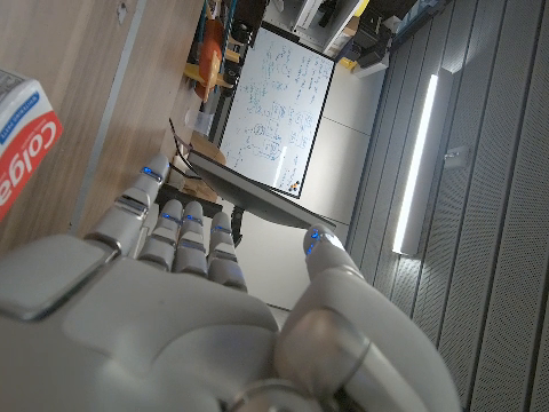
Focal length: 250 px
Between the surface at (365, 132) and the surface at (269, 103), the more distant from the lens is the surface at (365, 132).
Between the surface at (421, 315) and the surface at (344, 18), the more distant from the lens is the surface at (344, 18).
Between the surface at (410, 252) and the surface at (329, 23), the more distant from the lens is the surface at (329, 23).
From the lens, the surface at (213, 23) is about 2.2 feet away.
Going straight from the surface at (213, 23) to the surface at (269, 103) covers 4.8 feet.
